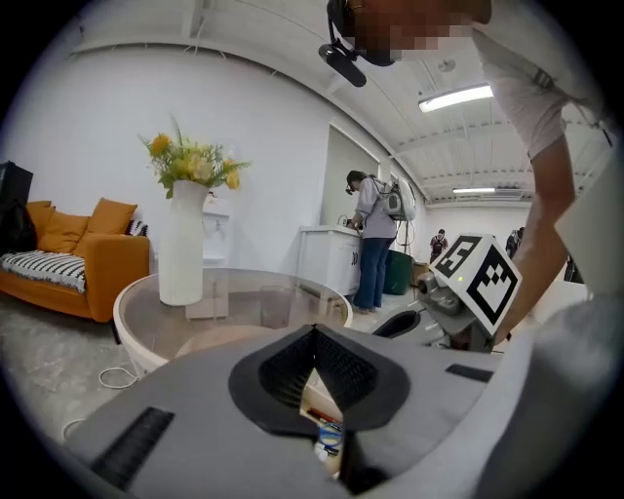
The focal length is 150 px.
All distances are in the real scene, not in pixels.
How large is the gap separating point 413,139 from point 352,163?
1.53 m

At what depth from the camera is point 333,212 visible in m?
2.01

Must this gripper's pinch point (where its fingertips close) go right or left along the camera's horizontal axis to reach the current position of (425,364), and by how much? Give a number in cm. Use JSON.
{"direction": "right", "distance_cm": 4.0}

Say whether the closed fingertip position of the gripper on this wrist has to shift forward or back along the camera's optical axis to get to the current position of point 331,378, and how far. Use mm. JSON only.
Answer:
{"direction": "back", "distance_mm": 35}

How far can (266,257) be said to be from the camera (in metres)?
1.43

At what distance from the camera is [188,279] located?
24.1 centimetres

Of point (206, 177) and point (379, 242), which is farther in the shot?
point (379, 242)

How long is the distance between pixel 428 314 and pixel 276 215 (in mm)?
1480

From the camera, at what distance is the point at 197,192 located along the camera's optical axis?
0.24m

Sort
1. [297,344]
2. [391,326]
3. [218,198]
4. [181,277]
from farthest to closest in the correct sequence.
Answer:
[218,198], [181,277], [391,326], [297,344]

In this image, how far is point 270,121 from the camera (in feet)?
4.25

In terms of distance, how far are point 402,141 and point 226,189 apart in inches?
130.32

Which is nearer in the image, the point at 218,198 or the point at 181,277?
the point at 181,277

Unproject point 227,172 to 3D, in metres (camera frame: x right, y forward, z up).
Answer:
(-0.178, 0.264, 0.162)

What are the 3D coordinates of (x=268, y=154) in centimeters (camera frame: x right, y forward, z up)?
(-45.6, 134.5, 100.0)

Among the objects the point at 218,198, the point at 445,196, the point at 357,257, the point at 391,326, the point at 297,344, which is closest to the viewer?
the point at 297,344

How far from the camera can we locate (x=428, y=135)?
6.303ft

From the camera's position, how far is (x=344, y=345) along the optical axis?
2.79 inches

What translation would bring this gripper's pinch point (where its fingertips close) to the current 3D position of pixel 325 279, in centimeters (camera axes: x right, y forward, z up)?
(10.7, 118.7, -21.0)

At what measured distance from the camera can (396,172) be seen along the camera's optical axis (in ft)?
10.01

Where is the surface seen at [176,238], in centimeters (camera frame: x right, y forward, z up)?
(-25.6, 22.0, 2.2)

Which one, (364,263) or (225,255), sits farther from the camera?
(364,263)

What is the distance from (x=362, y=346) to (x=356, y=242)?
1.44 m

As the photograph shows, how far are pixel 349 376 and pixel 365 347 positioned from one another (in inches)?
0.70

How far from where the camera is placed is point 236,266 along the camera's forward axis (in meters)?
1.26

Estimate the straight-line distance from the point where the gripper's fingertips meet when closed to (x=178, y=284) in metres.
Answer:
0.29

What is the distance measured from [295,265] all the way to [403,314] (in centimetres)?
151.2
